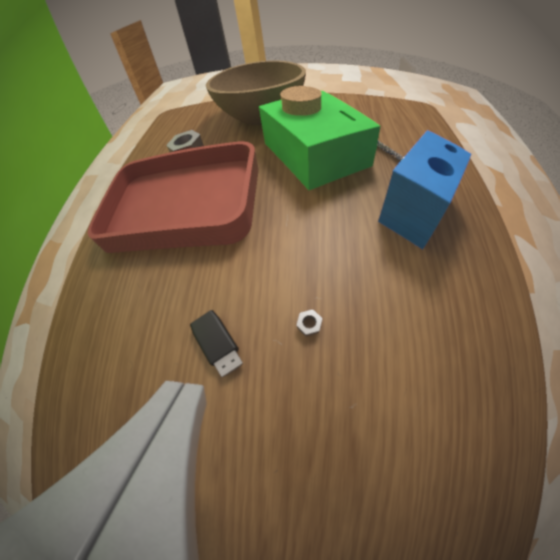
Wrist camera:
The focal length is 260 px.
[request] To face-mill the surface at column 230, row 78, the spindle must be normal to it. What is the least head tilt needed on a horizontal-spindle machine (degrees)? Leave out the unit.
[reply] 14
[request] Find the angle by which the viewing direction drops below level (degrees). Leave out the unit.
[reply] 63
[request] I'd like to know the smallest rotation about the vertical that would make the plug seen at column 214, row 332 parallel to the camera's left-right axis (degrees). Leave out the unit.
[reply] 55
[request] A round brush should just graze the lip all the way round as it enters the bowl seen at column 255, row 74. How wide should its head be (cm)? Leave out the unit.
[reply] 9.9
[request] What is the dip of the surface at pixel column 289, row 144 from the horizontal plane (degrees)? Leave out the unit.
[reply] 90
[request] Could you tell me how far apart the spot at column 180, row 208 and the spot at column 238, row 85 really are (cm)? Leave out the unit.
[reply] 18.9
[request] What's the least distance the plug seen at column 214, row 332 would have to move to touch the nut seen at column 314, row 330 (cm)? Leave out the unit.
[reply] 3.5
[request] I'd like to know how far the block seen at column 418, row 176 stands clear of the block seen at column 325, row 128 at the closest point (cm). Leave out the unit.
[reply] 3.3
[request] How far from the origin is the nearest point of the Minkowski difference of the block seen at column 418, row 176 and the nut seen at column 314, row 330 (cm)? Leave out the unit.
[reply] 8.5
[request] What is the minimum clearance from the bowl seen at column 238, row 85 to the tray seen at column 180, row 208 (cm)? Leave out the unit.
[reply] 4.5
